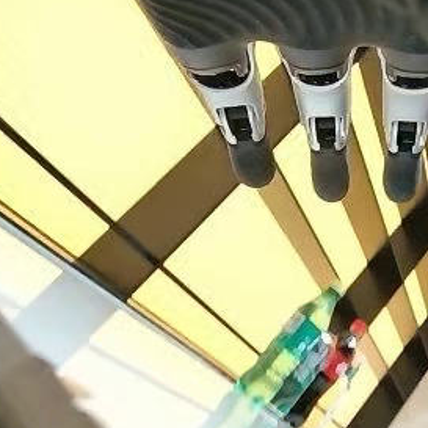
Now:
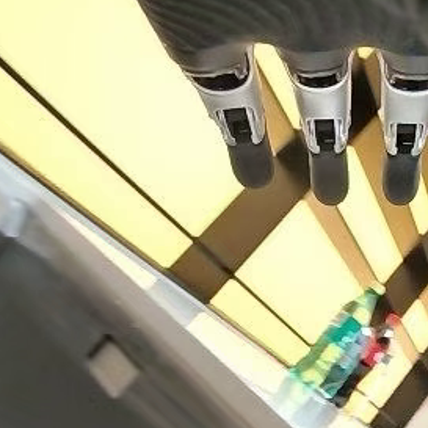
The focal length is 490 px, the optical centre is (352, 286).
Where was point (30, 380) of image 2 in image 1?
out of view
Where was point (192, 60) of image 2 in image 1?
on the gripper
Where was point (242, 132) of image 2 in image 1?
on the gripper
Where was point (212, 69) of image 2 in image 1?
on the gripper
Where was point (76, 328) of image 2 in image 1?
out of view
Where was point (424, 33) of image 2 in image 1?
on the gripper
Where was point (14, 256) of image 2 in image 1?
out of view
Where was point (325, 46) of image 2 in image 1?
on the gripper
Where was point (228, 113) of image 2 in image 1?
on the gripper
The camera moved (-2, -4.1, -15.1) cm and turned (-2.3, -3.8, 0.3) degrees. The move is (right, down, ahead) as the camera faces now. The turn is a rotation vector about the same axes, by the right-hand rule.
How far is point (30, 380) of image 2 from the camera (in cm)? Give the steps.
In image 1: out of view, so can't triangulate
Estimated depth ≈ 38.2 cm
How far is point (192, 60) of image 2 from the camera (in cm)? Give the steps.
In image 1: it moves with the camera, so can't triangulate
Estimated depth ≈ 10.3 cm
